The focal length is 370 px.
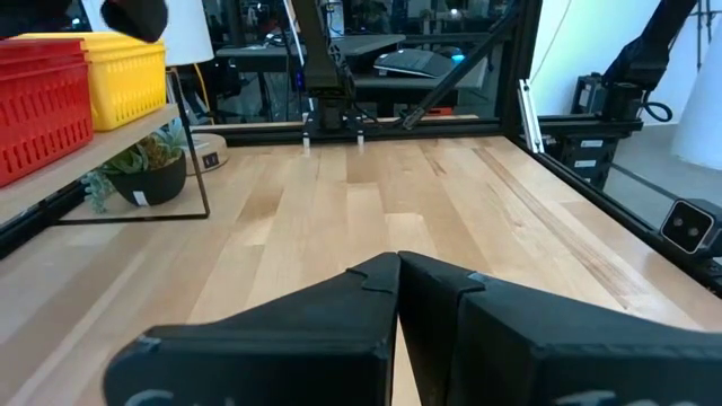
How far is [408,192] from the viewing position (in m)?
0.55

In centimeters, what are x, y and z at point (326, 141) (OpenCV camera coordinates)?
(-7.9, -13.7, 76.5)

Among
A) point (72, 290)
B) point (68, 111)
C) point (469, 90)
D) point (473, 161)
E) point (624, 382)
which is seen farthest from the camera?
point (469, 90)

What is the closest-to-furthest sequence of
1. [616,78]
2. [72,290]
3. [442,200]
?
[72,290] → [442,200] → [616,78]

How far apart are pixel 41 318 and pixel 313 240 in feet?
0.86

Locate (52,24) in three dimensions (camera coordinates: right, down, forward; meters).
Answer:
(-0.184, -0.108, 0.214)

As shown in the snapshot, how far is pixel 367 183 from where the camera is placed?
0.59 metres

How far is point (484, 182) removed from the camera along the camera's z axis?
0.58 meters

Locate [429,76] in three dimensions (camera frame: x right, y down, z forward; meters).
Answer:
(0.194, -0.390, 1.087)

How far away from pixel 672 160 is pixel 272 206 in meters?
3.83

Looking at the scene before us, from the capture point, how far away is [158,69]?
35.8 centimetres

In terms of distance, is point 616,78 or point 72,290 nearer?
point 72,290

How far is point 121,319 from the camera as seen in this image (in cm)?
32.2

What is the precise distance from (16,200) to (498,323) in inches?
10.53

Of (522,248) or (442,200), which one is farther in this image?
(442,200)

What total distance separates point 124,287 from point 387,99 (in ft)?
2.94

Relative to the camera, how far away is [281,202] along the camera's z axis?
530 mm

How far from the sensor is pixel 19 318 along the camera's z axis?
0.33 m

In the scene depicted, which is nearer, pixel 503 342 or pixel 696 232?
pixel 503 342

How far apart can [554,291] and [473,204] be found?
0.611ft

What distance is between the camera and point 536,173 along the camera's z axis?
1.997 ft

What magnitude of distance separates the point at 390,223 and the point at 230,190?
27.0 cm

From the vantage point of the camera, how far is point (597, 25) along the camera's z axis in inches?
128.73
